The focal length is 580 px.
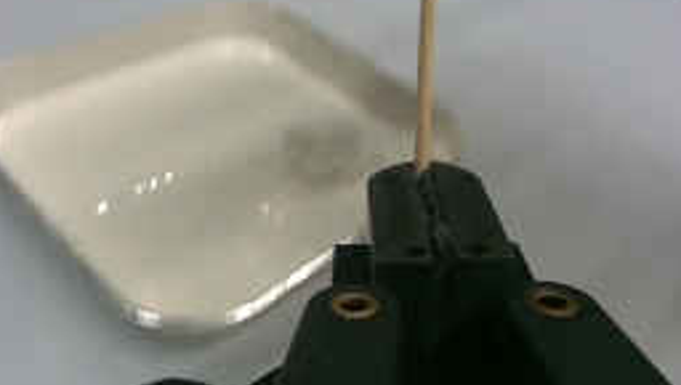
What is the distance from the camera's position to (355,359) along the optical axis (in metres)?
0.064

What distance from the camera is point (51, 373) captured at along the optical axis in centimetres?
16.0

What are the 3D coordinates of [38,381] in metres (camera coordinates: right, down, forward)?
(-0.081, 0.051, 0.158)

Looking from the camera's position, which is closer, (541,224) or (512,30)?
(541,224)

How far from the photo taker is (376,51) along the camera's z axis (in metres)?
0.306

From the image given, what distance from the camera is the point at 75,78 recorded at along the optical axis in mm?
246

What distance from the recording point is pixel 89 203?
20.4 cm

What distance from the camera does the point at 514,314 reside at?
0.071 m

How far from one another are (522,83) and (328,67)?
10.7 centimetres

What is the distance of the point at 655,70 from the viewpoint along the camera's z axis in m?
0.336

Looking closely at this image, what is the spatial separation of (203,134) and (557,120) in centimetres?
17.0

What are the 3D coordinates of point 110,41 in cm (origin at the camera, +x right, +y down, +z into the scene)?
(-9.9, -6.5, 25.2)

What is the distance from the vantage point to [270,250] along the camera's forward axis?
199 millimetres

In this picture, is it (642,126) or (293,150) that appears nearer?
(293,150)

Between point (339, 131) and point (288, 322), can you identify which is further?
point (339, 131)

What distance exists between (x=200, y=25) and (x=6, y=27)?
0.090 meters

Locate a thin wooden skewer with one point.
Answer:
(426, 6)

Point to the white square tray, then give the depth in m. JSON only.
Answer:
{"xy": [38, 75], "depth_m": 0.235}

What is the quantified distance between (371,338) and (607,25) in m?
0.373
